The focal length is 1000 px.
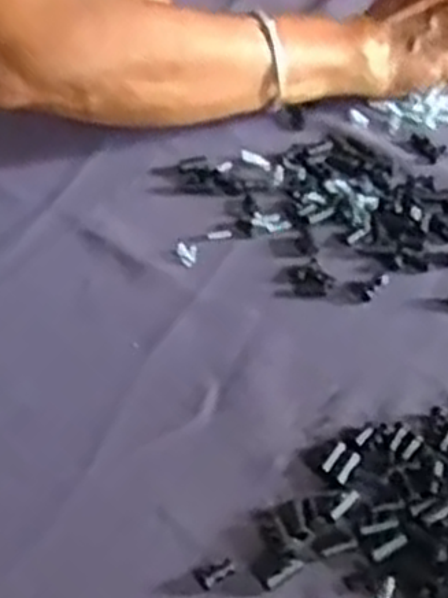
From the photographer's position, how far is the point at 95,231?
0.615 m

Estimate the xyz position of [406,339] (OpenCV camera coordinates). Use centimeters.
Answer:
(9.7, 2.2, 52.8)

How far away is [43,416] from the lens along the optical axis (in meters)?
0.510

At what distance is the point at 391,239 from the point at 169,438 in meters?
0.185

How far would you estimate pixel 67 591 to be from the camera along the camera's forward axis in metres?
0.433

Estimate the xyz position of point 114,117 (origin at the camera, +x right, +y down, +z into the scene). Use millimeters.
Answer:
(-66, -109, 625)

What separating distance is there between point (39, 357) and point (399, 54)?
1.012 ft

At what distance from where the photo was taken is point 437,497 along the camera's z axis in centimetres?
44.6

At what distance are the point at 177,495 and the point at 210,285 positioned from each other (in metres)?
0.148

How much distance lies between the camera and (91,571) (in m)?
0.438

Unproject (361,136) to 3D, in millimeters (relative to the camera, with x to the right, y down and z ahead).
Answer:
(90, -105, 658)

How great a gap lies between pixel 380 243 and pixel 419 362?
93 mm

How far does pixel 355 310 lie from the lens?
0.547 m

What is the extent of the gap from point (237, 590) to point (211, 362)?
0.140 metres

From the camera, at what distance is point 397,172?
62.7 centimetres

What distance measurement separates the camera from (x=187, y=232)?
0.606m

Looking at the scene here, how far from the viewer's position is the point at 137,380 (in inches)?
20.55
